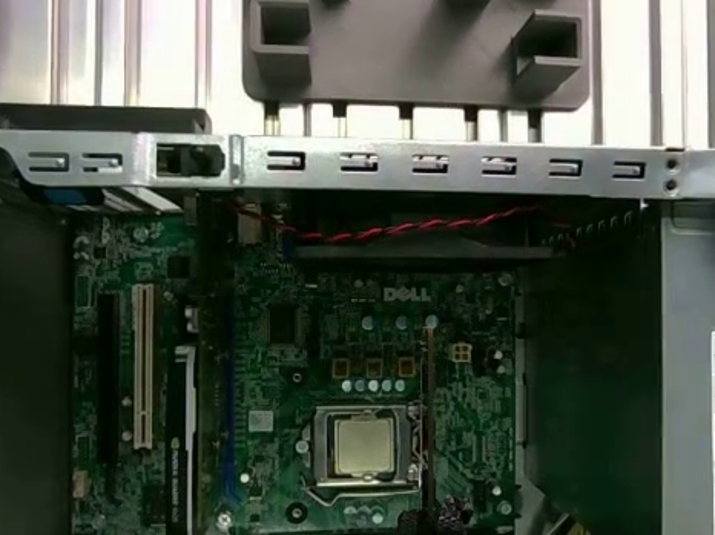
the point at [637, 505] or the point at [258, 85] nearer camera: point at [637, 505]
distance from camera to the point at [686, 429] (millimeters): 204
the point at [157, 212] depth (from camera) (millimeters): 337
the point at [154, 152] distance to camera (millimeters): 185
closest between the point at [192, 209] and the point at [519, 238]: point at [519, 238]
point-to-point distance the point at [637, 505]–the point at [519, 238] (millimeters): 113
